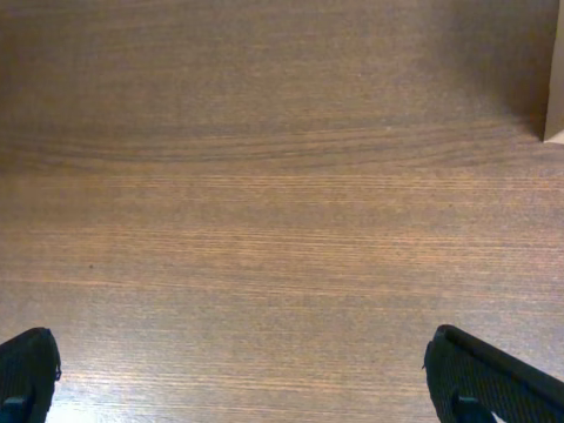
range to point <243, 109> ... 13.0in
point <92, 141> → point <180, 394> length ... 9.1in
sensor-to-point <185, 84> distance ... 13.3in
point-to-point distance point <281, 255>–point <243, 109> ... 5.1in
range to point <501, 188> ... 11.9in
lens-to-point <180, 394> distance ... 11.2in
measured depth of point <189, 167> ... 12.7in
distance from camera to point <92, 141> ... 13.1in
